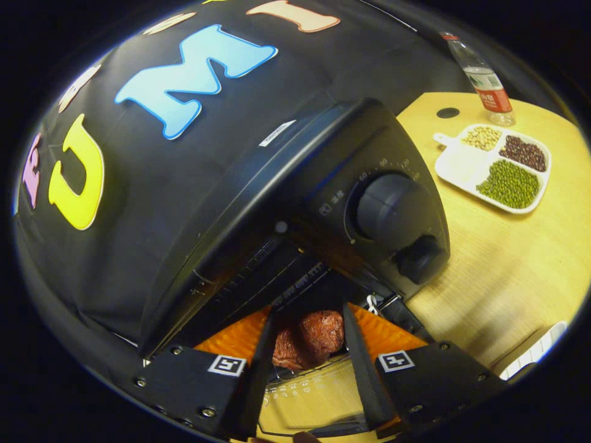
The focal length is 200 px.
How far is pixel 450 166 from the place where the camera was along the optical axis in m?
0.198

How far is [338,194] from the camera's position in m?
0.067

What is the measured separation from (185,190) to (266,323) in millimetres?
343

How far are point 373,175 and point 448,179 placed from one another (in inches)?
8.52

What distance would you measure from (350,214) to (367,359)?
75 mm

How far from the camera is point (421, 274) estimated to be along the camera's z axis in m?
0.093

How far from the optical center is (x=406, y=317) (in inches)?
5.12

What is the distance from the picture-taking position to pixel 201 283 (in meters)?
0.068

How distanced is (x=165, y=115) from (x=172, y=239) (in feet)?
0.999

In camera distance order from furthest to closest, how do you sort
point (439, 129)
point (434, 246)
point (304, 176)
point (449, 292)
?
point (439, 129), point (449, 292), point (434, 246), point (304, 176)

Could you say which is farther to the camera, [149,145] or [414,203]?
[149,145]

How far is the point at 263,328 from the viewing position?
10.2 centimetres

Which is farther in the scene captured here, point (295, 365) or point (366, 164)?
point (295, 365)

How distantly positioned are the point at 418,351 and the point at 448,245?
0.113 metres

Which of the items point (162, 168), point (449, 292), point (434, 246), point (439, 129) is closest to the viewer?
point (434, 246)

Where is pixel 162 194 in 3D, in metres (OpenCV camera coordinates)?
(-0.277, -0.066, 0.337)

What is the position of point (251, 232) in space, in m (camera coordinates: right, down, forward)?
(-0.014, 0.004, 0.063)

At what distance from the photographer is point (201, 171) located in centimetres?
34.1

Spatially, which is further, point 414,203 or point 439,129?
point 439,129

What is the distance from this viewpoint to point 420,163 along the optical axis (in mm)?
78

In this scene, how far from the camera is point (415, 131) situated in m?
0.300

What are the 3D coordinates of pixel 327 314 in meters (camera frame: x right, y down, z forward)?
(0.023, 0.077, 0.127)

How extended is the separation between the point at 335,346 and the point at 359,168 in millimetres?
129
